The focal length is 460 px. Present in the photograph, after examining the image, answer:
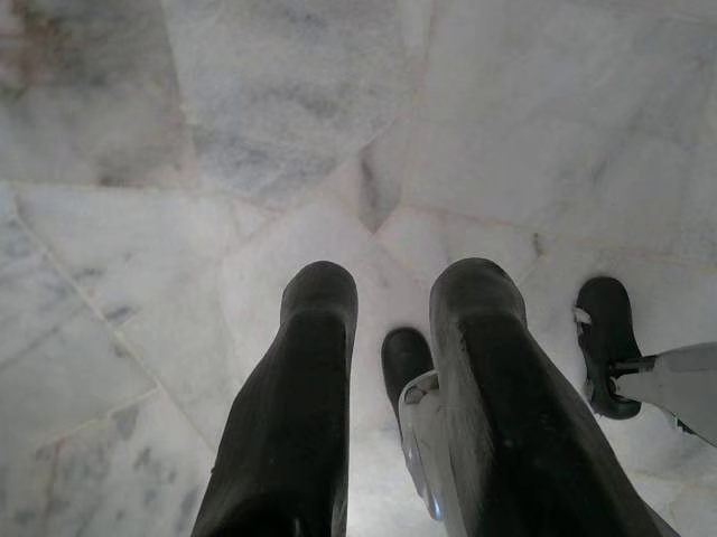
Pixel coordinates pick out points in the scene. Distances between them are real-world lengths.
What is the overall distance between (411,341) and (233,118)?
383mm

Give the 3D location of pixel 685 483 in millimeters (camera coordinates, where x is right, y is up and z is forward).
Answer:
(446, -300, 619)

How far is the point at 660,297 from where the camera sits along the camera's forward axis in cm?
60.5

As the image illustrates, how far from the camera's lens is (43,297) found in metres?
0.632

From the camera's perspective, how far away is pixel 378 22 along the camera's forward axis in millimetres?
590

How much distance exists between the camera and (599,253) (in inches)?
23.81

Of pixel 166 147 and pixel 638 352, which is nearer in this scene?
pixel 638 352

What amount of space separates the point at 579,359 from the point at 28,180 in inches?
31.44

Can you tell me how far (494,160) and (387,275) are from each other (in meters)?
0.210

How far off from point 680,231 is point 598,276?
0.123 m

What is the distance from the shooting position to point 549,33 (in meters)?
0.587

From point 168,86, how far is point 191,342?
0.351 m

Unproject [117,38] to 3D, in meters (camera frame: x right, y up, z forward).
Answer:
(-0.329, 0.307, 0.600)

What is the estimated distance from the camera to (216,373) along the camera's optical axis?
0.634m

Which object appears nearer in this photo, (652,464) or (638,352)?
(638,352)

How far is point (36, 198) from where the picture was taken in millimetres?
621

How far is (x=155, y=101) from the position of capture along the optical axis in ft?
1.987

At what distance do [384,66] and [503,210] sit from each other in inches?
9.77

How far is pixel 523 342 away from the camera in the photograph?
71 millimetres

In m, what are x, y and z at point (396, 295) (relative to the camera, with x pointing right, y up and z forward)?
(0.045, -0.039, 0.618)

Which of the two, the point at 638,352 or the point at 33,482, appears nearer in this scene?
the point at 638,352
